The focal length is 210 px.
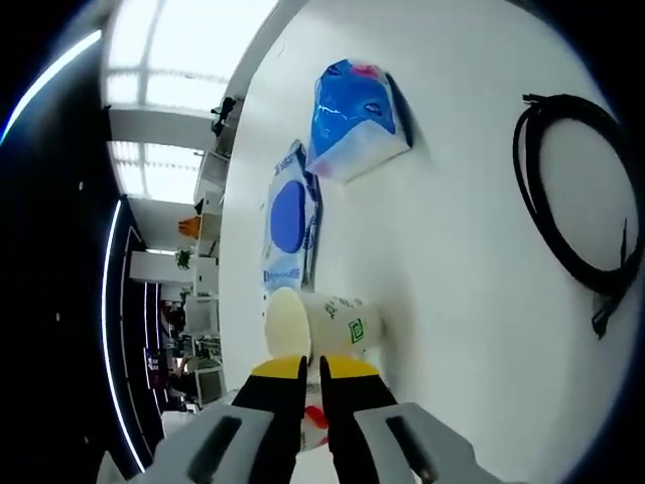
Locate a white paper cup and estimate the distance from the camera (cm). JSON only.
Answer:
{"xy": [328, 321], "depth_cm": 14.2}

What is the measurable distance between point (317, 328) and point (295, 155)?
10.03 inches

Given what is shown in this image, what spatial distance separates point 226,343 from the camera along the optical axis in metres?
0.737

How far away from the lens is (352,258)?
221mm

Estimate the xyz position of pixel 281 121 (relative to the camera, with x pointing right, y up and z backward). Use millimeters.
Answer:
(-92, 331, -445)

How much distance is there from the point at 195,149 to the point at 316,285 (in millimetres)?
3941

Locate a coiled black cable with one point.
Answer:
(569, 191)

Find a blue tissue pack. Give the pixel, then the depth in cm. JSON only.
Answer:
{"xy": [358, 117], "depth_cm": 14.3}

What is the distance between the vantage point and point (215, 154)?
2541 millimetres

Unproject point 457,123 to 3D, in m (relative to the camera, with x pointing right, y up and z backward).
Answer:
(0.116, 0.111, -0.125)

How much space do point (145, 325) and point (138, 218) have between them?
2.753 metres

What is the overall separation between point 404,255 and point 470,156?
0.331 feet

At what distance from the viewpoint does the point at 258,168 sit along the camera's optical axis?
0.540 metres

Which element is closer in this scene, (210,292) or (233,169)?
(233,169)

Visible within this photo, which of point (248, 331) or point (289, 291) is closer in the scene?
point (289, 291)

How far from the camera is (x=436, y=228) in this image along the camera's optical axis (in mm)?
146

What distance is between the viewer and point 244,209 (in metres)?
0.605

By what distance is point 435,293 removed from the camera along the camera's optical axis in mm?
143

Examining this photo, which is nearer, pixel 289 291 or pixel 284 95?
pixel 289 291

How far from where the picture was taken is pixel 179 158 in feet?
10.033
